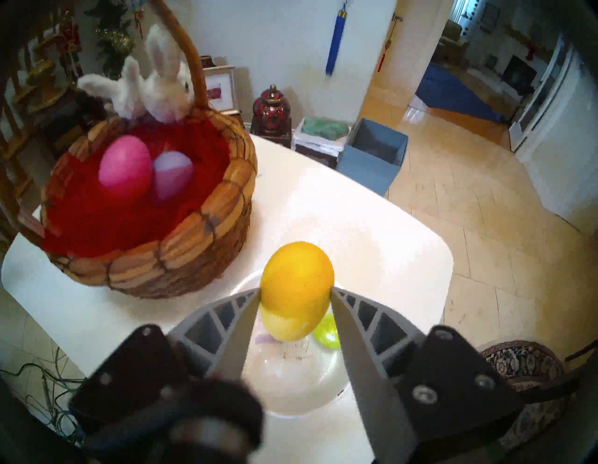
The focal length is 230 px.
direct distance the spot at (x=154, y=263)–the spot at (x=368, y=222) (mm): 295
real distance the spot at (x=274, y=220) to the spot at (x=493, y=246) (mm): 1766
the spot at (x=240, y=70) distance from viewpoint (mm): 1259
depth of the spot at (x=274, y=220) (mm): 336
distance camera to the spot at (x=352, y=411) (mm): 211
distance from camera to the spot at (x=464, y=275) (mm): 1241
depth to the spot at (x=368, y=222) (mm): 354
